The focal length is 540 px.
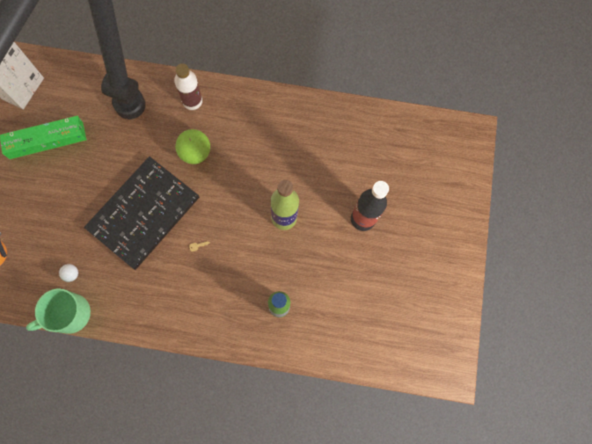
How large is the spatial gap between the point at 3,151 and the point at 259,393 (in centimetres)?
114.8

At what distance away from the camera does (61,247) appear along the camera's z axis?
124.4 cm

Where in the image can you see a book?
[142, 213]

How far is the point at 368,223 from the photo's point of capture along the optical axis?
1.208m

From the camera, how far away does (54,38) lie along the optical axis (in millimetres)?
2229

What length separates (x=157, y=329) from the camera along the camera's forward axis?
120.4cm

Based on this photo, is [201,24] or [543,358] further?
[201,24]

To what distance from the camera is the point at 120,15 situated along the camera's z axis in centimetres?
226.5

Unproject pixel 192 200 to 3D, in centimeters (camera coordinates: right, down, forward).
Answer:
(-24.3, -5.1, 126.2)

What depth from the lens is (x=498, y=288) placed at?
6.632ft

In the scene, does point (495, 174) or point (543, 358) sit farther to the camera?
point (495, 174)

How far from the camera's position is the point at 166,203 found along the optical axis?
125.8 centimetres

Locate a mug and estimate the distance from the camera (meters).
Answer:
(61, 312), 1.203 meters

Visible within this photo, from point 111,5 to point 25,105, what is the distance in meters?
0.445

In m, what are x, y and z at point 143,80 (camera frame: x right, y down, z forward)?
(-0.383, -0.356, 1.358)

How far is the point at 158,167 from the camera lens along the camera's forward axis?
4.198ft

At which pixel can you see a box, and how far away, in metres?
[42, 137], 1.271 metres

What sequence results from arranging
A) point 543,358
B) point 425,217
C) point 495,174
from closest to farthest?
point 425,217, point 543,358, point 495,174

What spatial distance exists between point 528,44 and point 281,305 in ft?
5.894

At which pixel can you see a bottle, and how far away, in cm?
[279,303], 109.5 cm

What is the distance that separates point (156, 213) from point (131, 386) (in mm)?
916
